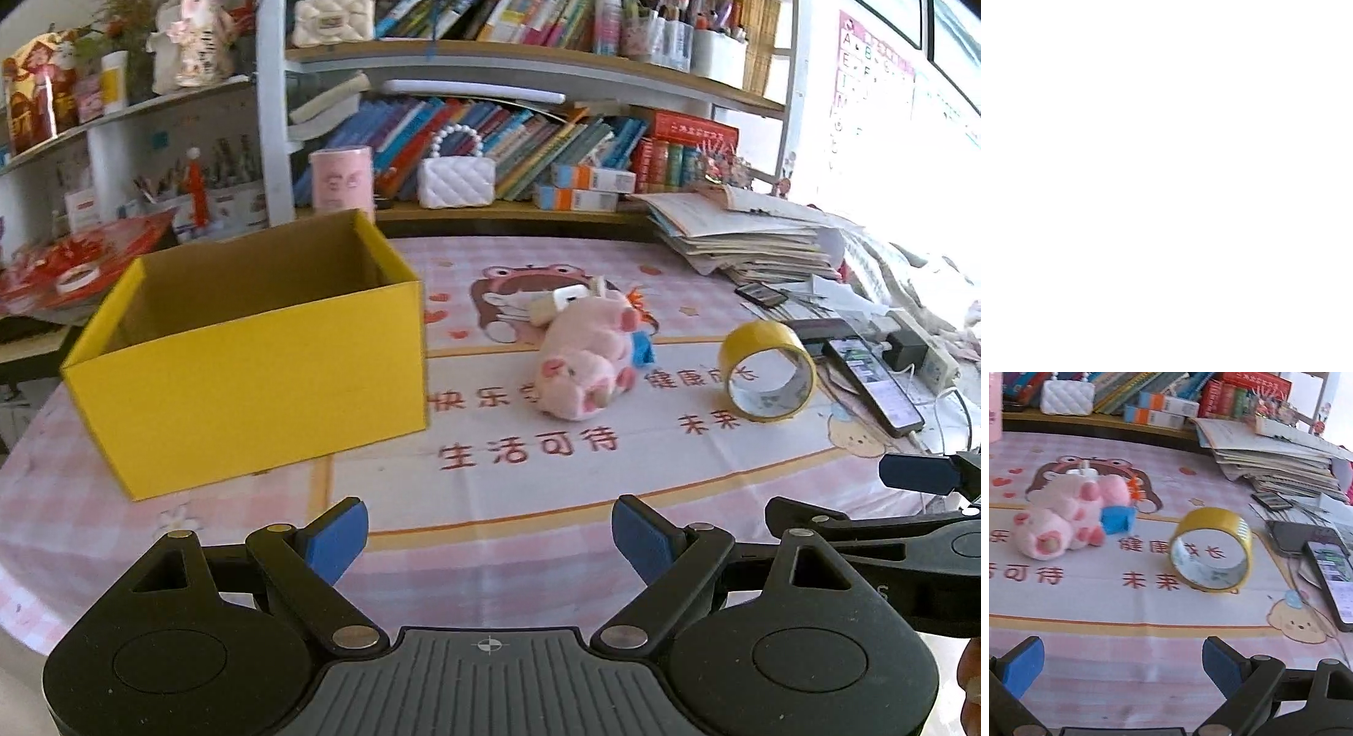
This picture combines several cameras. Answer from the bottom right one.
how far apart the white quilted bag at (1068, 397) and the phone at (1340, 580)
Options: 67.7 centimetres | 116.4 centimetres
67.7 centimetres
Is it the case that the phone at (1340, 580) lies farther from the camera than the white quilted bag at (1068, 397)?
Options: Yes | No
No
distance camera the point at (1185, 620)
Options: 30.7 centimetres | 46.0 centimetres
30.7 centimetres
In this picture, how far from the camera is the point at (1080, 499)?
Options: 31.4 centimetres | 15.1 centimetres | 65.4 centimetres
31.4 centimetres
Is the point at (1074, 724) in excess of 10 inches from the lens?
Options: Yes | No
No
